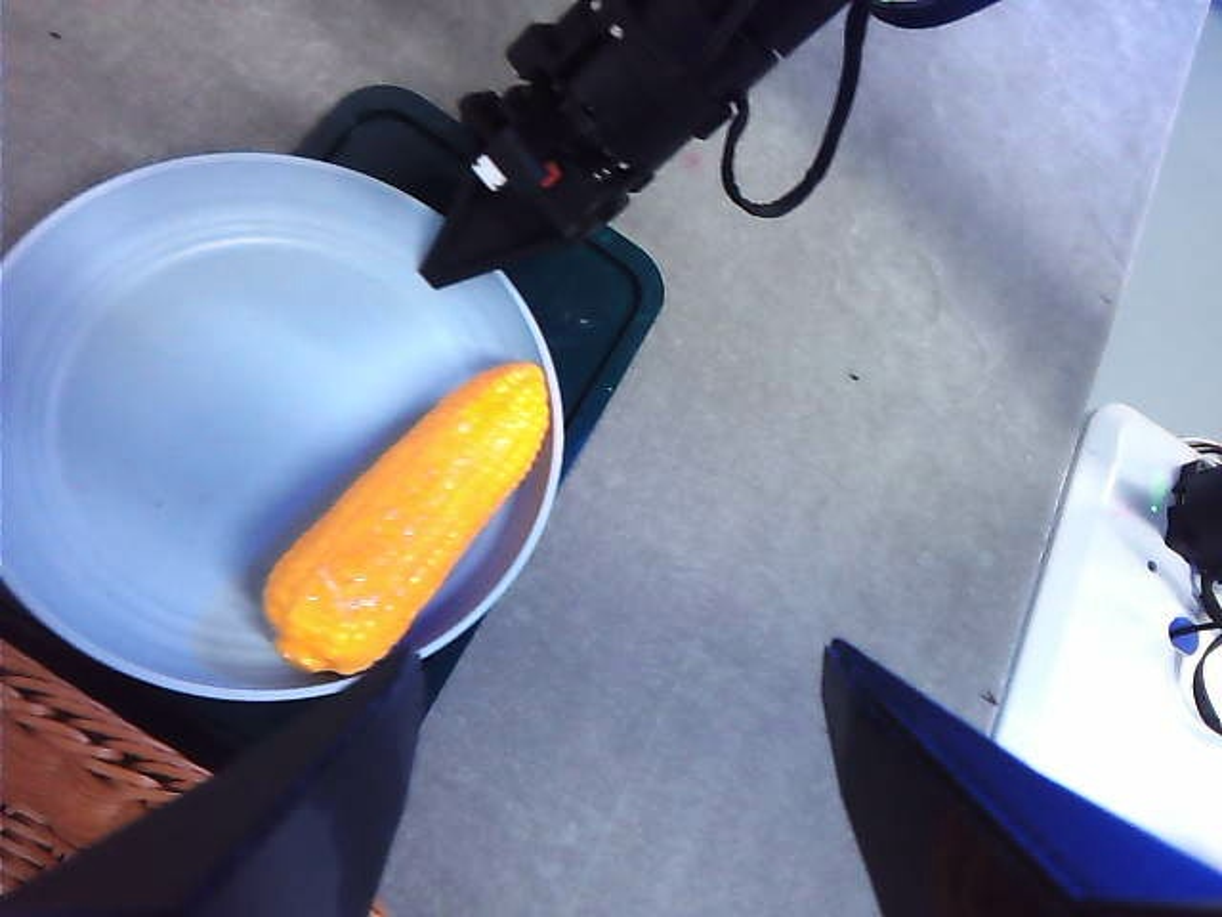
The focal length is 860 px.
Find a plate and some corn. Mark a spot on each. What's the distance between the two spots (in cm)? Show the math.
Plate: at (172, 362), depth ≈ 32.5 cm
Corn: at (411, 518), depth ≈ 29.9 cm
Offset in the image plane ≈ 11.1 cm
Depth offset = 32.5 − 29.9 = 2.6 cm
Straight-line distance = √(offset in the image plane² + depth offset²) = √(11.1² + 2.6²) = 11.4 cm
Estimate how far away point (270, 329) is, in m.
0.341
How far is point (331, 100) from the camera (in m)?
0.382
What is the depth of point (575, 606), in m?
0.354
